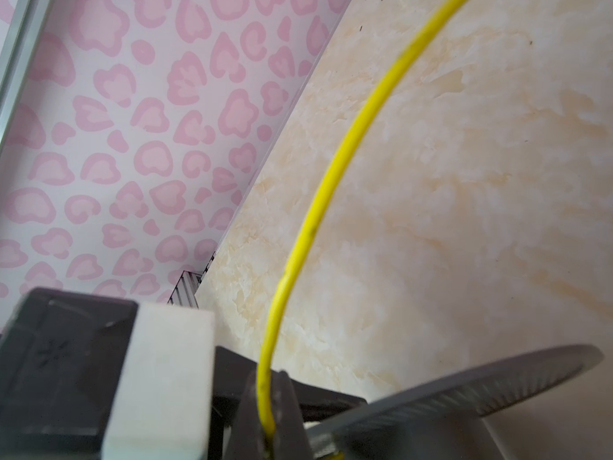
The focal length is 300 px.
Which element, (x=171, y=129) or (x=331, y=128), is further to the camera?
(x=171, y=129)

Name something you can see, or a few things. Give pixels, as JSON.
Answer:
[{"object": "yellow wire", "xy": [306, 230]}]

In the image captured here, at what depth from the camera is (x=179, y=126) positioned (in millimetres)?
530

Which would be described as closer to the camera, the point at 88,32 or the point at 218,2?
the point at 88,32

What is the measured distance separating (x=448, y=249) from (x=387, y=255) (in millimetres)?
60

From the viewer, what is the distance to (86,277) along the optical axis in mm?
556

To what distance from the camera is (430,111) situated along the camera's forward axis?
35.0cm

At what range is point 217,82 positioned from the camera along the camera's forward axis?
532 mm

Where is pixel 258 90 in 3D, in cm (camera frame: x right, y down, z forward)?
(-9.7, -26.4, 58.0)

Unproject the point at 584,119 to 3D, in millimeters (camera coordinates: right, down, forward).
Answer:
(211, -81, 258)

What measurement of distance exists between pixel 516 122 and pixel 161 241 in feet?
1.990

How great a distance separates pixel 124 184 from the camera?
1.711 feet

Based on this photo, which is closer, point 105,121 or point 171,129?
point 105,121

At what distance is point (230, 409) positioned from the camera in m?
0.134

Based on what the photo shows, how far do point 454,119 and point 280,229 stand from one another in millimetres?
264

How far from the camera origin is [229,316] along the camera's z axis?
497 mm

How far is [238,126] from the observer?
59.2cm

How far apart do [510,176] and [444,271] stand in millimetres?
94
